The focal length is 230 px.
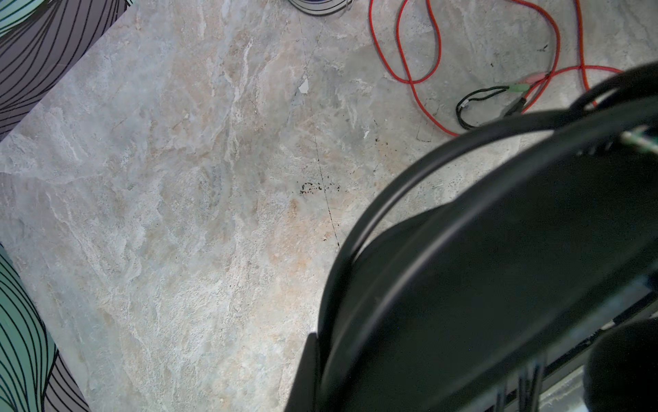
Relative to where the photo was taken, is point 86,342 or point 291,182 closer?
point 291,182

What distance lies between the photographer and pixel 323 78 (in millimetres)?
334

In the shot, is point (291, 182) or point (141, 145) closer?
point (291, 182)

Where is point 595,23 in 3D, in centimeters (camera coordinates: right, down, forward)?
(33.8, -21.9, 28.8)

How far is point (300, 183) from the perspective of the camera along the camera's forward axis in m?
0.332

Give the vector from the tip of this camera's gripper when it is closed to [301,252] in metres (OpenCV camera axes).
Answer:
(-0.032, 0.003, 0.233)

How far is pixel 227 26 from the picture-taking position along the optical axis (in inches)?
14.15

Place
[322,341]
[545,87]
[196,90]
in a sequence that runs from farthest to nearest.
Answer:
[196,90] → [545,87] → [322,341]

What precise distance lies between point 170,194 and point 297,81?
25.3 centimetres

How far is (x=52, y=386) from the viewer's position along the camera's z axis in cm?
38.2

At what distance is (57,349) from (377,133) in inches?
24.88

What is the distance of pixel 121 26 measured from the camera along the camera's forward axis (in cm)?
38.7

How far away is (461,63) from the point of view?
30.8 cm

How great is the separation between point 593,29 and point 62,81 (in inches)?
31.40

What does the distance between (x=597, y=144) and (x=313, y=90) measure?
32.9 centimetres

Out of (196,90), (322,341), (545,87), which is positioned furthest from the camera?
(196,90)

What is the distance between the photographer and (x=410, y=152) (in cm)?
31.2

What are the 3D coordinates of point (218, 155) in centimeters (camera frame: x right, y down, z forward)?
(-16.1, -8.1, 35.1)

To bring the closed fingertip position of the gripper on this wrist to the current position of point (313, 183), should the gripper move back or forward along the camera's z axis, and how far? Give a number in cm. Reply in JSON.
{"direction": "forward", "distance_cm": 23.5}

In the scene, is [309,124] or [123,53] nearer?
[309,124]

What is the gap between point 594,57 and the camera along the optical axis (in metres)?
0.286

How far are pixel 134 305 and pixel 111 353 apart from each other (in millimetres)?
81

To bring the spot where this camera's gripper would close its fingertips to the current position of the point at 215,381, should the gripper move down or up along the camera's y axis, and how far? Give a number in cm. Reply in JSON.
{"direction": "down", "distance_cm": 18.0}

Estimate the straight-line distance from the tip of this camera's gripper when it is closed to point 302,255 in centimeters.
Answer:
23.5

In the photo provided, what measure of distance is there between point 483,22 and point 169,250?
1.765ft

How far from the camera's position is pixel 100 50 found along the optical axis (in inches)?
15.39

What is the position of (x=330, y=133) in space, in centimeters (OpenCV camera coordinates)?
(1.0, -10.4, 32.9)
